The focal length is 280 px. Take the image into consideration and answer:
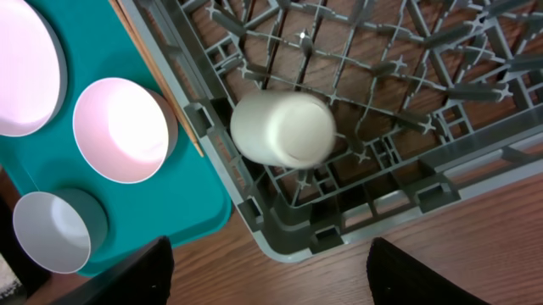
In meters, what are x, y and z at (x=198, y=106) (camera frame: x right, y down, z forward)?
(-0.062, -0.039, 0.240)

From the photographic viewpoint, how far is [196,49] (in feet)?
0.93

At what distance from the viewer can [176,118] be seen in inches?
13.04

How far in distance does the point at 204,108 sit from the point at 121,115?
157 mm

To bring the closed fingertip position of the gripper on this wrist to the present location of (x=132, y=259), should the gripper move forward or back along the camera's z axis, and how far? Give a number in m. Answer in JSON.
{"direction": "back", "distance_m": 0.020}

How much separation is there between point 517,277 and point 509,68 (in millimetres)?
236

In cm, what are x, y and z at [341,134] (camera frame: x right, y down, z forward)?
(7.9, -1.9, 30.0)

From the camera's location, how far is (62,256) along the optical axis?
393 millimetres

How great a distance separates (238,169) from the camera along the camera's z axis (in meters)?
0.26

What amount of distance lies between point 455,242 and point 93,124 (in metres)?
0.45

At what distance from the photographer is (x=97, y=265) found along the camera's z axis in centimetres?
41.6

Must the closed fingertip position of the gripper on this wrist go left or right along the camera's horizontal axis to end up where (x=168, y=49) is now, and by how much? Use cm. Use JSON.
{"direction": "left", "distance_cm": 8.6}

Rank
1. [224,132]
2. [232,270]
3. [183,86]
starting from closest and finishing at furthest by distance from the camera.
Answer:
[183,86] < [224,132] < [232,270]

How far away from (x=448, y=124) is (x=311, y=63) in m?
0.15

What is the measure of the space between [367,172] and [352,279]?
0.487 feet

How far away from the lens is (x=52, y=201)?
39.5cm

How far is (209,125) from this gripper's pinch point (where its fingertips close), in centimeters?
16.9

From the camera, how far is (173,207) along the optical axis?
0.37 m

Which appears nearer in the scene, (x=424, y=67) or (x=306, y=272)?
(x=424, y=67)

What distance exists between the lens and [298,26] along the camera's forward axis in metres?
0.29

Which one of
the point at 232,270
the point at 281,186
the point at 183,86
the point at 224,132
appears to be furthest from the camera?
the point at 232,270

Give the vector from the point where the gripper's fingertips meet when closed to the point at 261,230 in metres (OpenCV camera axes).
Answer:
(-0.006, 0.035, 0.149)

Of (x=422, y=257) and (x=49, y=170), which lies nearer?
(x=422, y=257)

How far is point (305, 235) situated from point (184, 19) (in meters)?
0.25

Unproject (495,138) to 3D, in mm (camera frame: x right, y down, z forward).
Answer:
(197, -11, 238)

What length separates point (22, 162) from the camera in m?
0.40

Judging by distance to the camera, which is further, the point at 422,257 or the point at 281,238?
the point at 422,257
